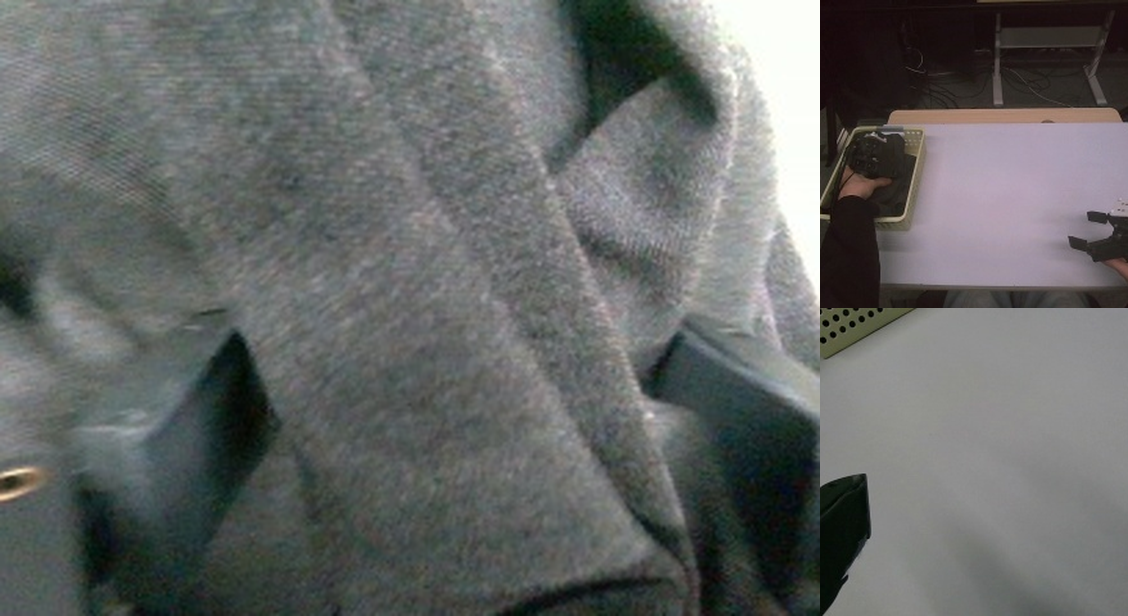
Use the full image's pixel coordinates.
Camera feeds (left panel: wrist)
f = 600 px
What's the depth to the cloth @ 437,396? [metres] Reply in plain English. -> The depth is 0.071 metres.
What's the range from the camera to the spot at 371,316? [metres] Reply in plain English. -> 0.071 metres or so.
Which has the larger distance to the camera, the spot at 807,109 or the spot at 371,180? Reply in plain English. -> The spot at 807,109 sits farther back.
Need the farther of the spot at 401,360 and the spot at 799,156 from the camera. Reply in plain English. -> My answer is the spot at 799,156.
